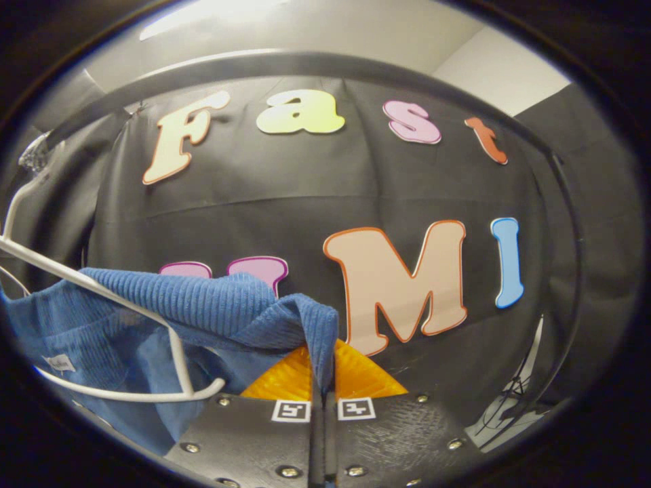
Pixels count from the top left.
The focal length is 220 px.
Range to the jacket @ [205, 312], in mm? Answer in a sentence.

The depth of the jacket @ [205, 312] is 115 millimeters.

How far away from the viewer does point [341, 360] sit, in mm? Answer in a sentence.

Point [341, 360] sits 106 millimeters from the camera.

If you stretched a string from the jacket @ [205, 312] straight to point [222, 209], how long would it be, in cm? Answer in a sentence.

The estimated distance from point [222, 209] to the jacket @ [205, 312] is 36.4 centimeters.

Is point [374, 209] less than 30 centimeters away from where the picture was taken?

No.

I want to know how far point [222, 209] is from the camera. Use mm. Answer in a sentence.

Point [222, 209] has a depth from the camera of 421 millimeters.

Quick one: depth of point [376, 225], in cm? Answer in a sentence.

The camera is separated from point [376, 225] by 44.7 centimeters.

